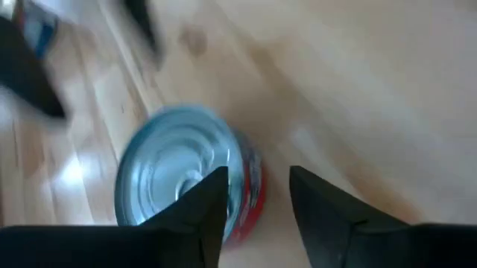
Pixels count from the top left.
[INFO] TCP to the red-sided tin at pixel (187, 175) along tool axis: 13 millimetres
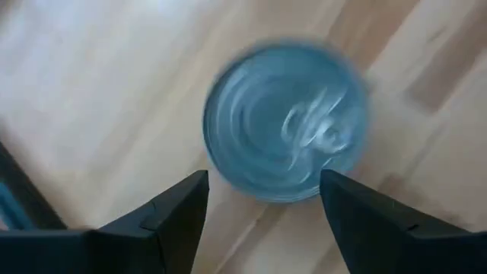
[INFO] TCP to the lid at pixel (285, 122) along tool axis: 31 millimetres
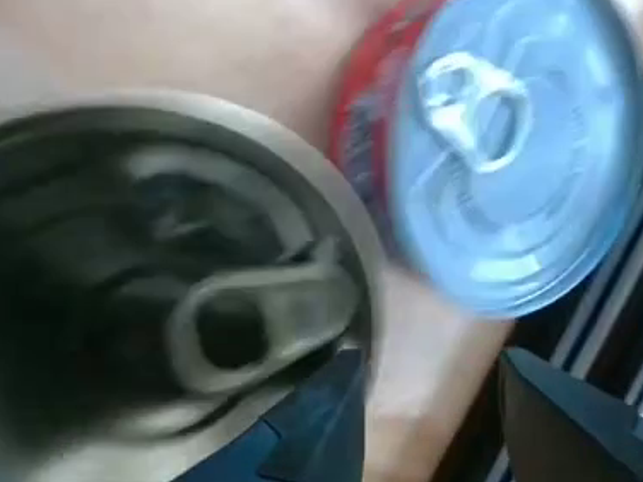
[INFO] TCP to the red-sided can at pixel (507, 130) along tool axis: 40 millimetres
